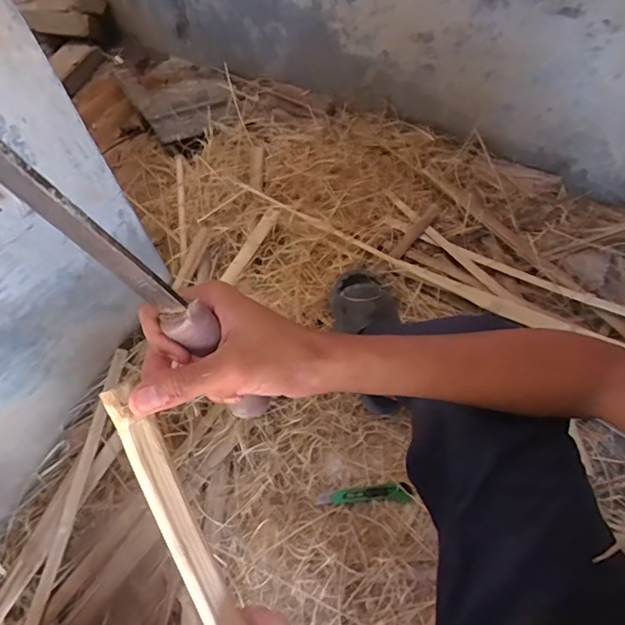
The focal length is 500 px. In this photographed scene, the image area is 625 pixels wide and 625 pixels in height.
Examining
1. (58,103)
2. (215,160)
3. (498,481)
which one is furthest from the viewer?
(215,160)

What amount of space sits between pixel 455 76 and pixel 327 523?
0.950 metres

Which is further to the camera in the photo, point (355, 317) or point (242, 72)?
point (242, 72)

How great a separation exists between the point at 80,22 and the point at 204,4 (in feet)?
1.184

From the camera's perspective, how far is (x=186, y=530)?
1.041 ft

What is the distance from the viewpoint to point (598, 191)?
1.174m

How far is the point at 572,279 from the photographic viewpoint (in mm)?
1049

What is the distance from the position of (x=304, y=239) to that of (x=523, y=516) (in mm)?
723

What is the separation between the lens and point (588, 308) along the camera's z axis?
1.012 meters

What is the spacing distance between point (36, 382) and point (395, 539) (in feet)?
2.204

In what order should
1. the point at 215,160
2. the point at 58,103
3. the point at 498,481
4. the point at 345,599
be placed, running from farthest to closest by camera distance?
the point at 215,160, the point at 345,599, the point at 58,103, the point at 498,481

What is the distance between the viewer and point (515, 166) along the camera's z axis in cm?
118.1

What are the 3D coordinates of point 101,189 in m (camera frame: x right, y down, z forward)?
(-0.325, -0.190, 0.777)

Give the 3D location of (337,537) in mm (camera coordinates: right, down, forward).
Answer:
(43, 388, 868)

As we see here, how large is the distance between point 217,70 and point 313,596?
1397 millimetres

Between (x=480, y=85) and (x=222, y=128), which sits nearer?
(x=480, y=85)

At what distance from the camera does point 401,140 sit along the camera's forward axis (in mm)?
1238

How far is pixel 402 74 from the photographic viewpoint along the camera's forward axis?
3.844 ft

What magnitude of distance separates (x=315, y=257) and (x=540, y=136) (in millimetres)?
587

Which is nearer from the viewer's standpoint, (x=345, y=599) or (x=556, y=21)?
(x=345, y=599)

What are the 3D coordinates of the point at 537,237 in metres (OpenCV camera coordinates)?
(0.489, -0.163, 1.092)

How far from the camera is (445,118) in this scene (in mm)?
1194

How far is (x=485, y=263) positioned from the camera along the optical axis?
3.460 feet
